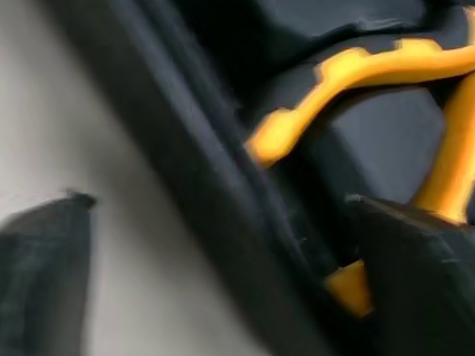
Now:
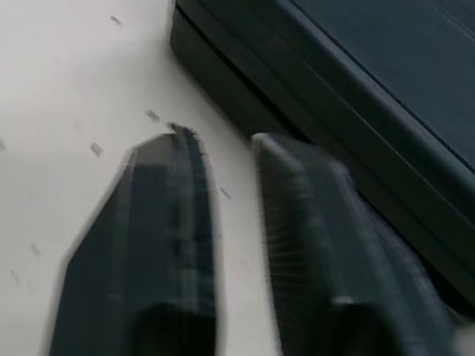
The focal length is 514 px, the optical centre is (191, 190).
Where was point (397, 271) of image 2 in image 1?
on the gripper
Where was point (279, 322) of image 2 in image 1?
on the gripper
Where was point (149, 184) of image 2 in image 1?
on the gripper
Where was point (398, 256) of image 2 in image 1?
on the gripper
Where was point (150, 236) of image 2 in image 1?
on the gripper
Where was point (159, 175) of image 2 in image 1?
on the gripper
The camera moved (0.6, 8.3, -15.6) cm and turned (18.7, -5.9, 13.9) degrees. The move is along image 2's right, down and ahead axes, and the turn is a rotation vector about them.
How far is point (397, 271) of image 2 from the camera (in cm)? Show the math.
Match in image 1: it moves with the camera, so can't triangulate
Depth by eye ≈ 6.2 cm
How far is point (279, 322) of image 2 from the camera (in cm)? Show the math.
Match in image 1: it moves with the camera, so can't triangulate
Depth by eye ≈ 7.2 cm
